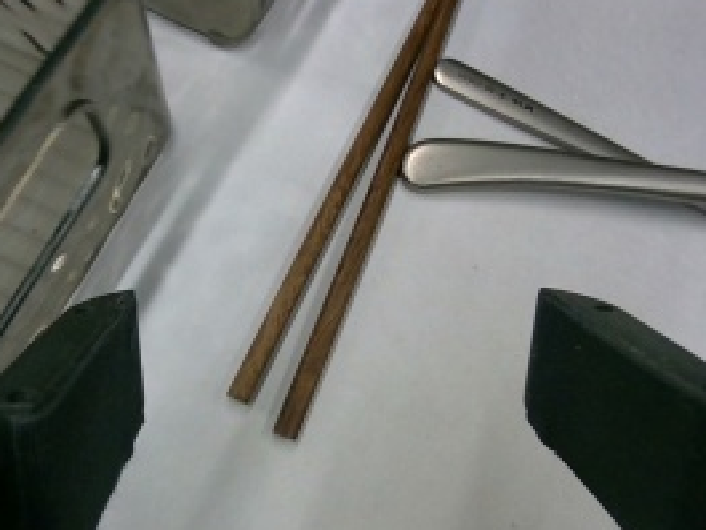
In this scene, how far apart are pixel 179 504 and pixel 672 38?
0.812 ft

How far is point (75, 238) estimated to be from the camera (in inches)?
6.20

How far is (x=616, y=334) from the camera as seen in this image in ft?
0.279

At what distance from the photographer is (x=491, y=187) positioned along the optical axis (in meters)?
0.208

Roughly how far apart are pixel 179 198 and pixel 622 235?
0.152m

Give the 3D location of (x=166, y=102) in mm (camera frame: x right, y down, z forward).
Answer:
(-60, -52, 182)

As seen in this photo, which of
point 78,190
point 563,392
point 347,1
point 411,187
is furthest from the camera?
point 347,1

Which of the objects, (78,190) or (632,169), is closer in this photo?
(78,190)

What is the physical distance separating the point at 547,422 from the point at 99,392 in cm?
7.1

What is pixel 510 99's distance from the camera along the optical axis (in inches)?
8.55

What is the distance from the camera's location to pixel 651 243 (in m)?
0.211

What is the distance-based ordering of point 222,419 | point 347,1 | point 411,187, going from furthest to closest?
point 347,1
point 411,187
point 222,419

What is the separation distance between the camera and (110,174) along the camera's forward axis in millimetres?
161

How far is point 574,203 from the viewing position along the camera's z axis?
0.211 metres

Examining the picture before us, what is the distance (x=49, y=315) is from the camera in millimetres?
162

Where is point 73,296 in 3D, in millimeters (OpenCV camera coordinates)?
(-88, 10, 173)

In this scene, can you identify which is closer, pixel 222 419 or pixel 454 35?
pixel 222 419

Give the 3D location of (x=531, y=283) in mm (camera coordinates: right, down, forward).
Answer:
(59, 6, 200)

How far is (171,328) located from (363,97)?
4.22 inches

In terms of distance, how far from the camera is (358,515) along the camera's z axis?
0.553 ft

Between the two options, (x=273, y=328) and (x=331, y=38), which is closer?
(x=273, y=328)

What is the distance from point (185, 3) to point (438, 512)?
0.187 m

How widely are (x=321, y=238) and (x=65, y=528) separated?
133 millimetres
